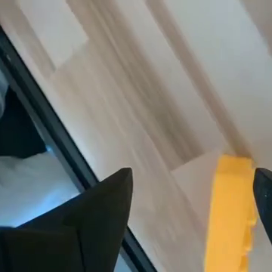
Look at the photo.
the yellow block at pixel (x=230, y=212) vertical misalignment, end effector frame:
down: 2.0 cm
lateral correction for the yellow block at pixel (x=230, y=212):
right
